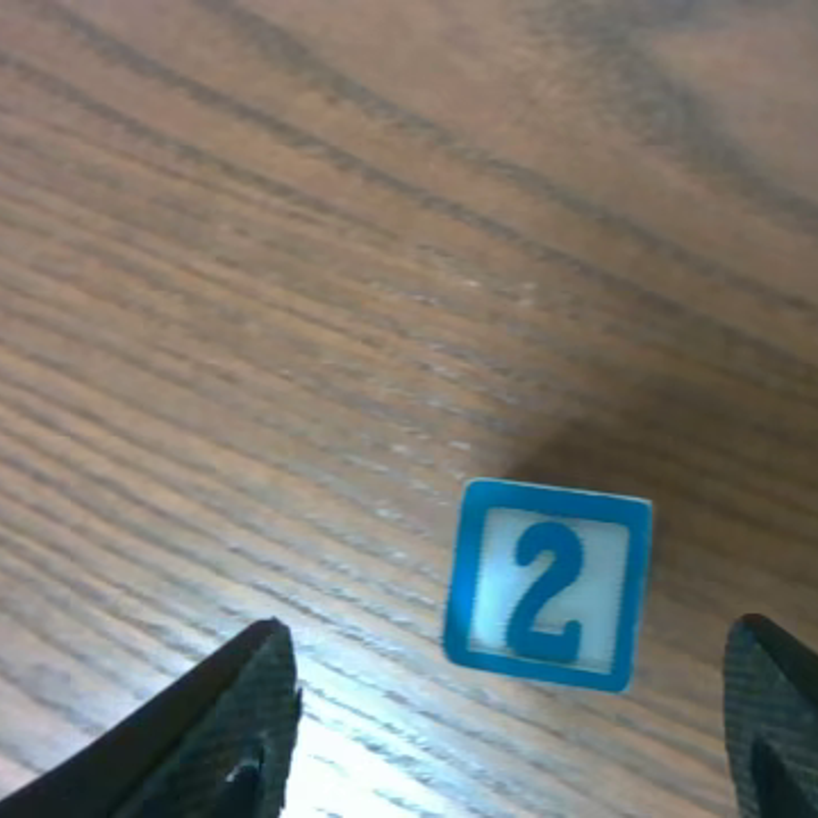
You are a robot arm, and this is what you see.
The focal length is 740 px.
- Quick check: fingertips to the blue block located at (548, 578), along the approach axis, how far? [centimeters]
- 1.9 cm
